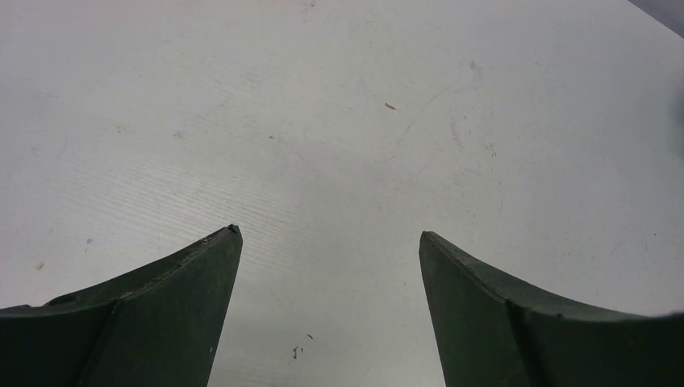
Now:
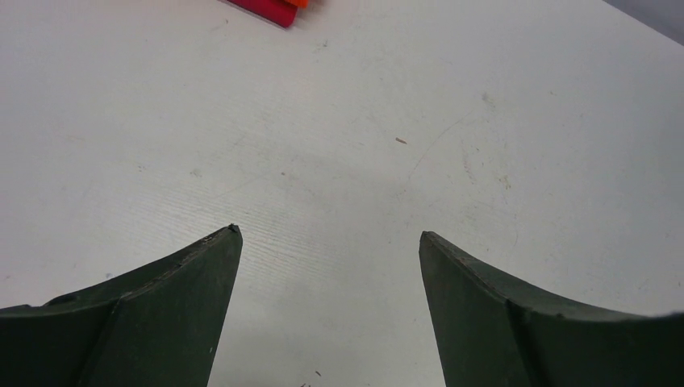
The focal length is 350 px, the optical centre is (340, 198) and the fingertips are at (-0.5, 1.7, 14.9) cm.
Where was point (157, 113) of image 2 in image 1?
[136, 70]
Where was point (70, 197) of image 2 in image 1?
[43, 158]
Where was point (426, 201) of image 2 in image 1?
[415, 168]
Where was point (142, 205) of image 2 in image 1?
[123, 168]
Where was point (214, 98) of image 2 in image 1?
[197, 56]
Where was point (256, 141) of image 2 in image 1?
[243, 103]
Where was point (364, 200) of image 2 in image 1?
[354, 165]
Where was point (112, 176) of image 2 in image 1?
[89, 137]
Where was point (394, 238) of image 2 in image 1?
[383, 204]
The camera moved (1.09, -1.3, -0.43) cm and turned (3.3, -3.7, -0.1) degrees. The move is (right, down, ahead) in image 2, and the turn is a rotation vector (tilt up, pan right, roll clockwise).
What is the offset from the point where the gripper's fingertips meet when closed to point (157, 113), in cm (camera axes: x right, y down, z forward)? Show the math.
Match in image 1: (136, 70)
Lens distortion: small
Corrected for the turn = (136, 70) rotated by (-3.3, 3.7, 0.1) degrees = (169, 96)
Parallax in y = 96 - 113 = -17 px
Pixels from centre = 96 - 198 = -102 px
Depth = (focal length × move down - pixels from centre × move ahead) / parallax = (350 × (-1.3) - (-102) × (-0.43)) / (-17) = (-455 - 43.86) / (-17) = -498.86 / (-17) = 29.3 cm
Right of the camera = (x - centre x) × depth / focal length = (157 - 340) × 29.3 / 350 = -15.3 cm
Down from the camera = (y - centre y) × depth / focal length = (113 - 198) × 29.3 / 350 = -7.1 cm
Offset = (right, down, depth) - fingertips = (-15.3, -7.1, 29.3) - (-0.5, 1.7, 14.9) = (-14.8, -8.8, 14.4) cm
Would the fingertips close on that exact spot? no
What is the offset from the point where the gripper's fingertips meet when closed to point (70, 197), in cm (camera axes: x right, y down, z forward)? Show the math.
Match in image 1: (43, 158)
Lens distortion: small
Corrected for the turn = (43, 158) rotated by (-3.3, 3.7, 0.1) degrees = (81, 179)
Parallax in y = 179 - 197 = -18 px
Pixels from centre = 179 - 198 = -19 px
Depth = (focal length × move down - pixels from centre × move ahead) / parallax = (350 × (-1.3) - (-19) × (-0.43)) / (-18) = (-455 - 8.17) / (-18) = -463.17 / (-18) = 25.7 cm
Right of the camera ≈ -20.1 cm
Down from the camera ≈ -0.1 cm
Offset = (right, down, depth) - fingertips = (-20.1, -0.1, 25.7) - (-0.5, 1.7, 14.9) = (-19.6, -1.8, 10.8) cm
Would the fingertips close on that exact spot? no
